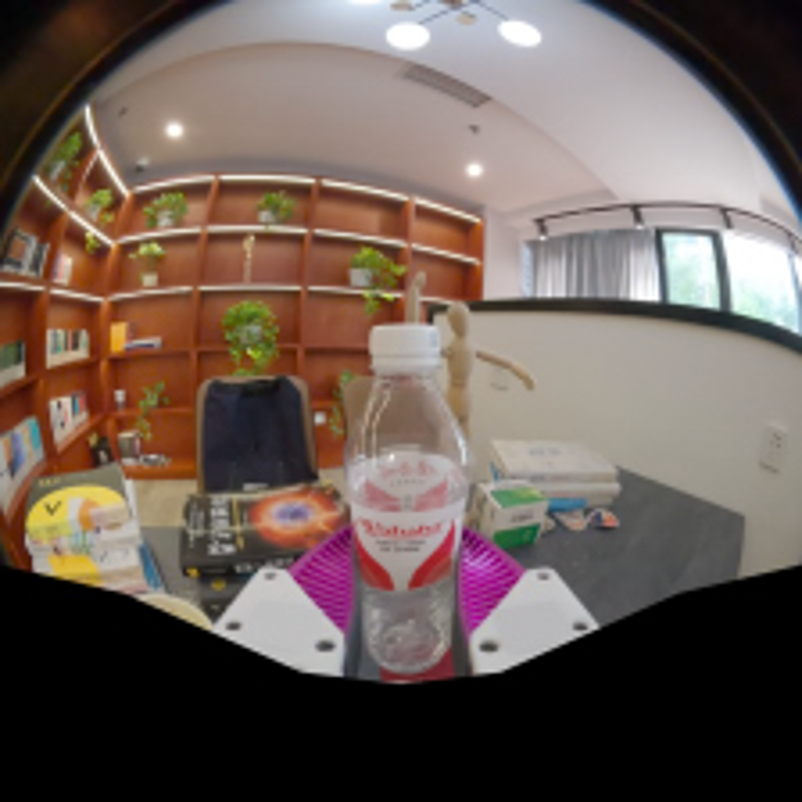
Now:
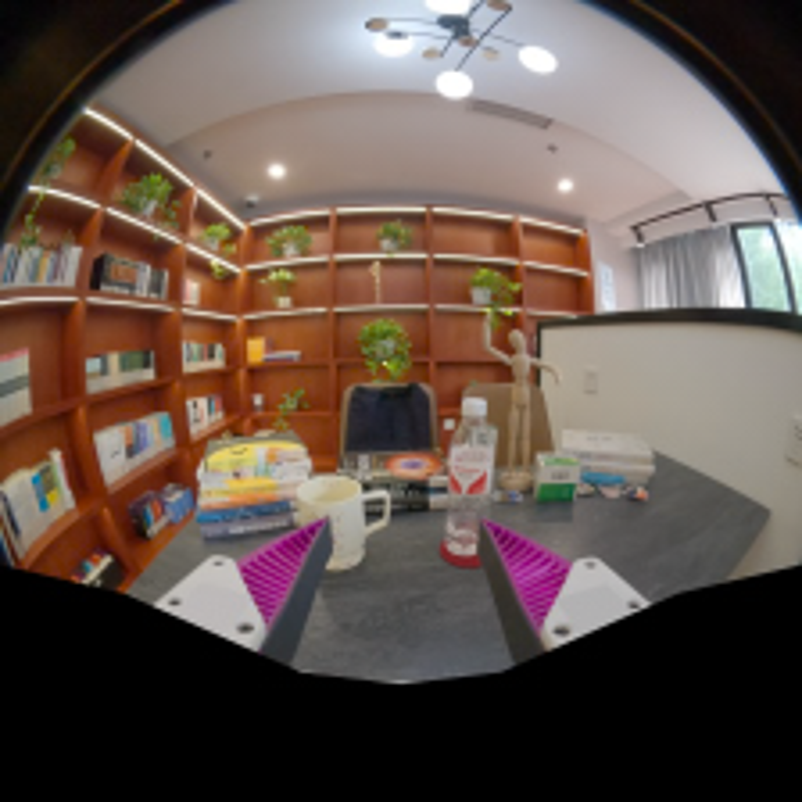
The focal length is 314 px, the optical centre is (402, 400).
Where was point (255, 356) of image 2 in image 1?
[117, 344]
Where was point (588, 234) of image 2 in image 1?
[485, 222]
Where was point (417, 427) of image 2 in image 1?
[288, 436]
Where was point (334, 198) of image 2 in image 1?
[222, 164]
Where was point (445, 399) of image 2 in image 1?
[316, 391]
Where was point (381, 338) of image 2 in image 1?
[246, 322]
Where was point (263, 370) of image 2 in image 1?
[125, 361]
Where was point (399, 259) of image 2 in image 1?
[276, 233]
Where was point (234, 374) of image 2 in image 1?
[98, 366]
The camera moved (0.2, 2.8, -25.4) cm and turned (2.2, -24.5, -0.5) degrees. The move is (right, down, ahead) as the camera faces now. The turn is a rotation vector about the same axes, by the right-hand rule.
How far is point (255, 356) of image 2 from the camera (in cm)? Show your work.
Match in image 1: (117, 344)
Lens distortion: too large to triangulate
Estimated depth ≈ 249.8 cm
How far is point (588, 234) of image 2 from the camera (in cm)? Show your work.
Match in image 1: (485, 222)
Lens distortion: too large to triangulate
Estimated depth ≈ 232.1 cm
